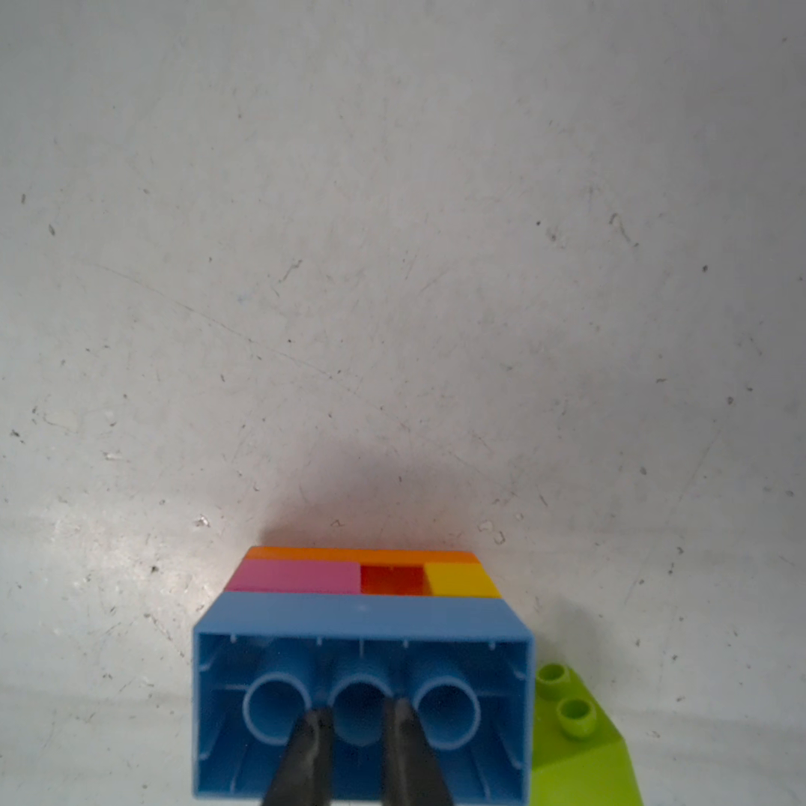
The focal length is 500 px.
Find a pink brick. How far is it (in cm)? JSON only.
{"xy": [262, 575], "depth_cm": 12.4}
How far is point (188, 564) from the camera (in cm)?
14.7
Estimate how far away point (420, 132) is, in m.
0.131
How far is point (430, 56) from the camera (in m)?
0.128
